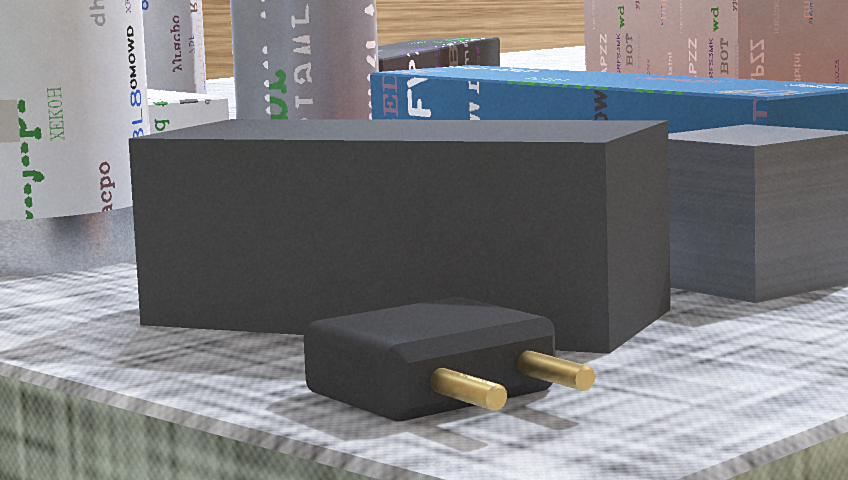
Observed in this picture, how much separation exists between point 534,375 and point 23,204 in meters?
0.199

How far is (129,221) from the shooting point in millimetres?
469

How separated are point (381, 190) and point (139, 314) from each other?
0.250 ft

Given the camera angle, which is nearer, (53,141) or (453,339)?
(453,339)

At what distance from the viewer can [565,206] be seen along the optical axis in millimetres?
337

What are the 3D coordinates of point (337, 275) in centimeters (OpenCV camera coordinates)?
(-1.8, 0.8, 36.0)

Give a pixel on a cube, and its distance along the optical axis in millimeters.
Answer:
(758, 211), 379 millimeters

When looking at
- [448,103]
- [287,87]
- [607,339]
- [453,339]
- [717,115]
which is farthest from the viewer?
[287,87]

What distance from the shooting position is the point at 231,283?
1.217ft

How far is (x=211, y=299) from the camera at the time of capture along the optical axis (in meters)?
0.374

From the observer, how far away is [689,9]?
70.7 centimetres

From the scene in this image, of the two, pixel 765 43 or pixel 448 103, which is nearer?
pixel 448 103

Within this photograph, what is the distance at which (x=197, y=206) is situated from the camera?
37.1 cm

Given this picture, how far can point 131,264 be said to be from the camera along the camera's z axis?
0.464 metres

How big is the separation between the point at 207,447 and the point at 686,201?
14.5cm

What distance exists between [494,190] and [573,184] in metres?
0.017

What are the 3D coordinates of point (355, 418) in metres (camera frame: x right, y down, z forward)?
(-0.012, 0.031, 0.297)

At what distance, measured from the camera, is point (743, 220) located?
38.2 cm
